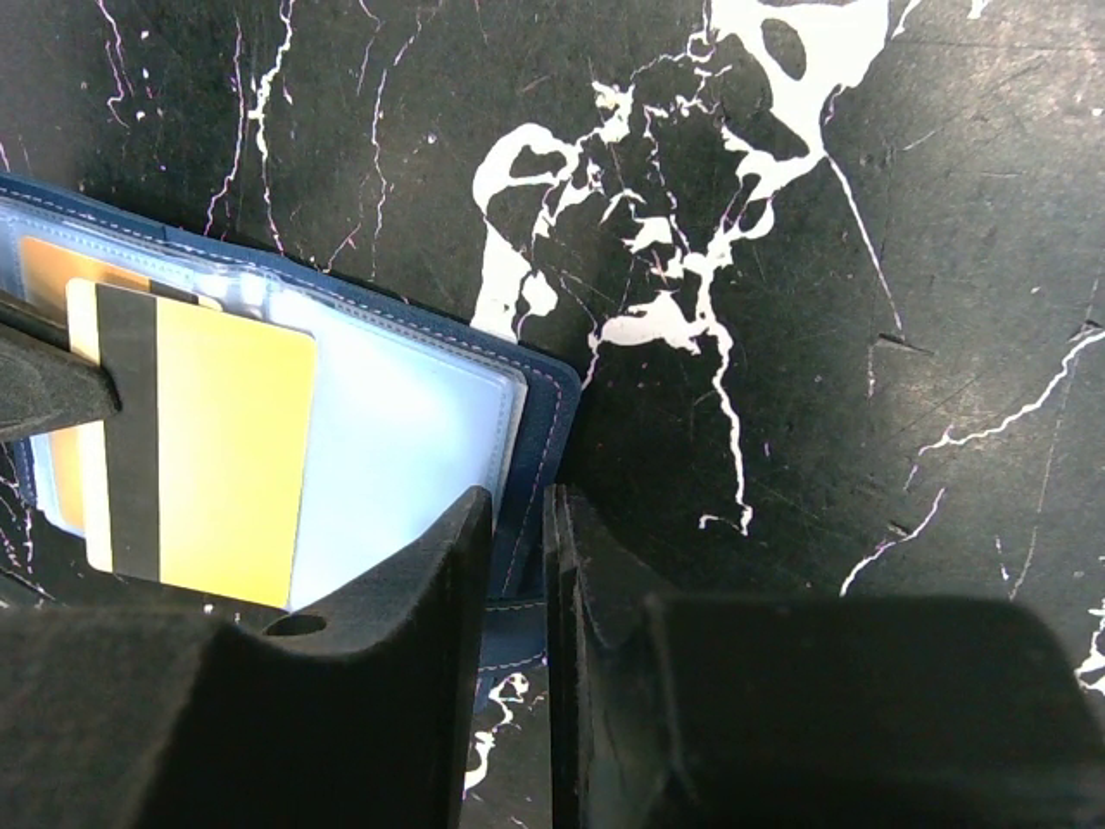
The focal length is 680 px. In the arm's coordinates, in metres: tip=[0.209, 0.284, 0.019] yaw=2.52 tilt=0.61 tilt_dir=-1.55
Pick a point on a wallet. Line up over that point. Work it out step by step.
Wallet: at (432, 406)
Going straight down, the gripper lands at: (518, 495)
Error right in the picture ≈ -0.018 m
Error up in the picture ≈ 0.019 m
Picture right, in the arm's axes = (cos(yaw), sin(yaw)) = (cos(2.52), sin(2.52)) = (-0.813, 0.582)
Picture up, in the arm's axes = (-sin(yaw), cos(yaw)) = (-0.582, -0.813)
Move = error right × picture right + error up × picture up = -0.018 × (-0.813, 0.582) + 0.019 × (-0.582, -0.813) = (0.004, -0.026) m
Target = tip + move = (0.209, 0.284) + (0.004, -0.026) = (0.213, 0.258) m
Length of the move = √(0.004² + (-0.026)²) = 0.026 m
Lined up to begin with (within 0.02 m)? 0.026 ≥ 0.02, so no
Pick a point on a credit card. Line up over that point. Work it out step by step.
Credit card: at (194, 474)
Going straight down, the gripper lands at: (518, 495)
Error right in the picture ≈ -0.082 m
Error up in the picture ≈ -0.006 m (measured in the arm's xy plane; from this camera angle, the point appears above the landing spot)
Picture right, in the arm's axes = (cos(yaw), sin(yaw)) = (cos(2.52), sin(2.52)) = (-0.813, 0.582)
Picture up, in the arm's axes = (-sin(yaw), cos(yaw)) = (-0.582, -0.813)
Move = error right × picture right + error up × picture up = -0.082 × (-0.813, 0.582) + (-0.006) × (-0.582, -0.813) = (0.070, -0.043) m
Target = tip + move = (0.209, 0.284) + (0.070, -0.043) = (0.279, 0.241) m
Length of the move = √(0.070² + (-0.043)²) = 0.082 m
Lined up to begin with (within 0.02 m)? 0.082 ≥ 0.02, so no
